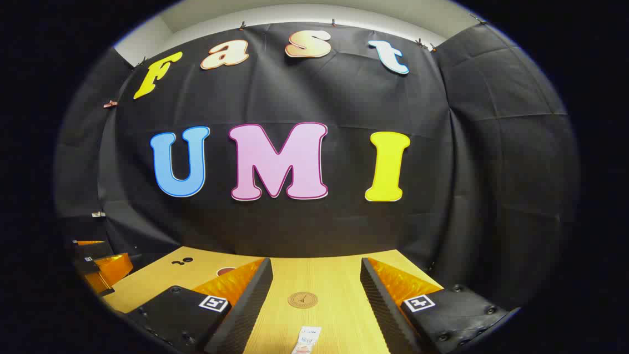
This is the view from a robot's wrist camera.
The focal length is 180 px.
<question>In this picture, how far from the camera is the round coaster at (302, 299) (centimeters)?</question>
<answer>41.8</answer>
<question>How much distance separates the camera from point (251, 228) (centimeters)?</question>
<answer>66.8</answer>
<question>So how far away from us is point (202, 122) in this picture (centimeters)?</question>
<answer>57.1</answer>
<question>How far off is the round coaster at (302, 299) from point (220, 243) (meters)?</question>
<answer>0.477</answer>
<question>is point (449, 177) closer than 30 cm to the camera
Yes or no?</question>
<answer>No</answer>
